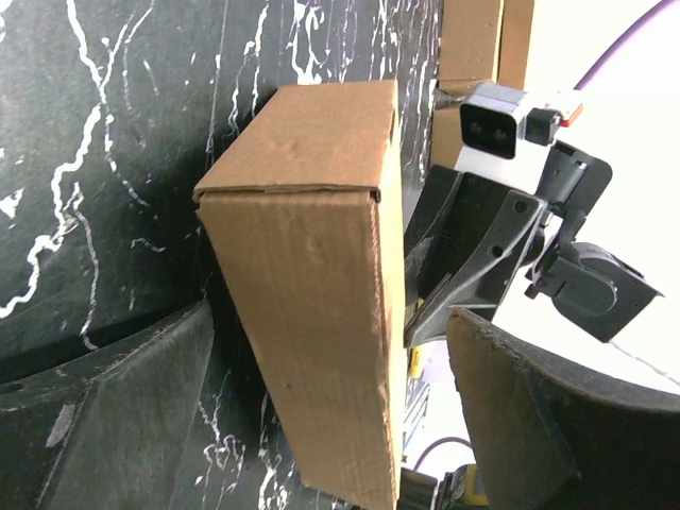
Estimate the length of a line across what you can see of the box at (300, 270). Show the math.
True size ≈ 18.8 cm
Endpoints: (294, 86), (307, 484)
Size in the image = sqrt((307 - 294)^2 + (484 - 86)^2) = 398 px
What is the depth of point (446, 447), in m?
0.758
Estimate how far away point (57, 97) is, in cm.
9.6
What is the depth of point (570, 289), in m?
0.326
